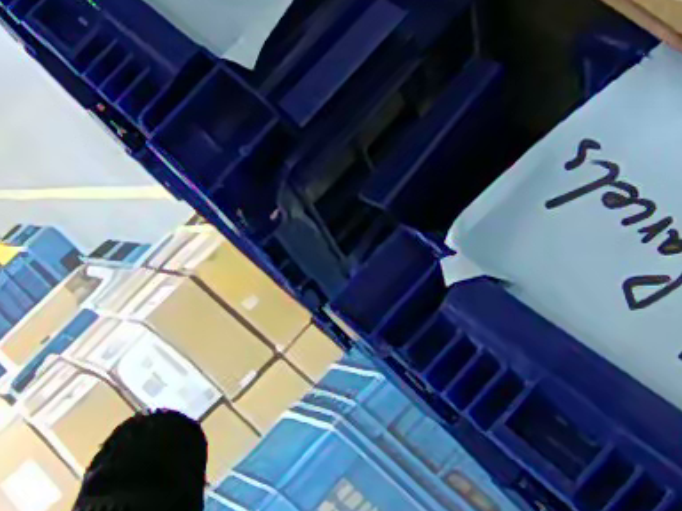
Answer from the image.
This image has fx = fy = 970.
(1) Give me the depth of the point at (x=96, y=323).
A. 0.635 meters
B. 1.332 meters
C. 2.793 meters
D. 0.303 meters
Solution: A. 0.635 meters
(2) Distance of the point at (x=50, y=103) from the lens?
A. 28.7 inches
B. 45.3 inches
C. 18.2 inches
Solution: A. 28.7 inches
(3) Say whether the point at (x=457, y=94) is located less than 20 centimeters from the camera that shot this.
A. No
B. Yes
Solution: A. No
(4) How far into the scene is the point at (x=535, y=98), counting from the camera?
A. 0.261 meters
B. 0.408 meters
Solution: B. 0.408 meters
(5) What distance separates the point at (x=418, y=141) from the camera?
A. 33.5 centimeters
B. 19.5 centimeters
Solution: A. 33.5 centimeters
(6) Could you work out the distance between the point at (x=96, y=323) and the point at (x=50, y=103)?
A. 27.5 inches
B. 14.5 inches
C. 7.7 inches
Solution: C. 7.7 inches
